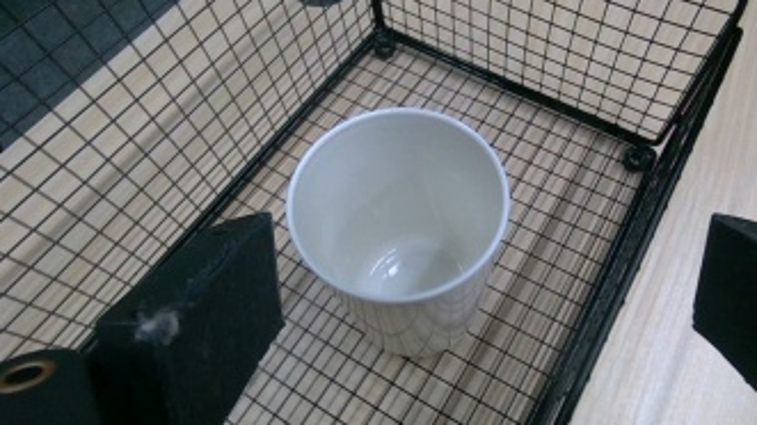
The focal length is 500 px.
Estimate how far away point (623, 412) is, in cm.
23.3
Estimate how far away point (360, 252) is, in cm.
24.3
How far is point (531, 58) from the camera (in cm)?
33.5
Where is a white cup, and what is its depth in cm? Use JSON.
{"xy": [399, 204], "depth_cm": 23.2}
